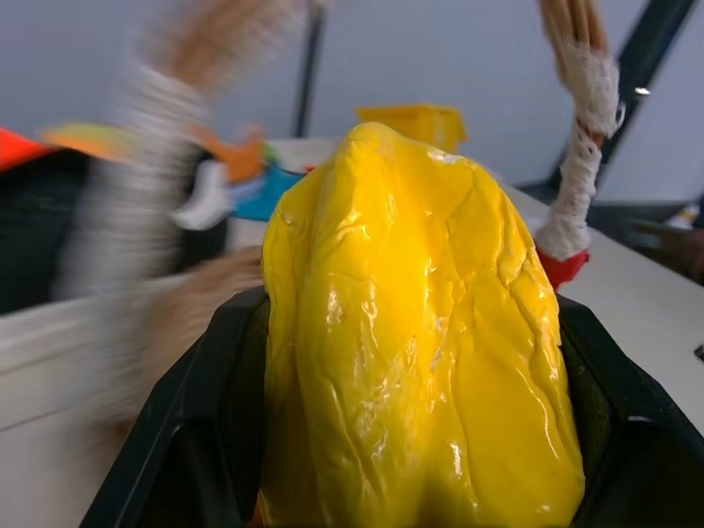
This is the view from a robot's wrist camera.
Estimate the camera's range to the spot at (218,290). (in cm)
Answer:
It's 20.9 centimetres away.
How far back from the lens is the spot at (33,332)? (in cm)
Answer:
It's roughly 25.0 centimetres from the lens.
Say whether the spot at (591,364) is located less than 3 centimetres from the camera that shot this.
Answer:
No.
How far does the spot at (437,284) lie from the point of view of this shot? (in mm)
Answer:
71 millimetres.
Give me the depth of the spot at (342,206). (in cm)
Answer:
The camera is 6.7 centimetres from the spot at (342,206).
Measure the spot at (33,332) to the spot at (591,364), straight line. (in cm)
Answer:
About 29.0 centimetres, straight-line.
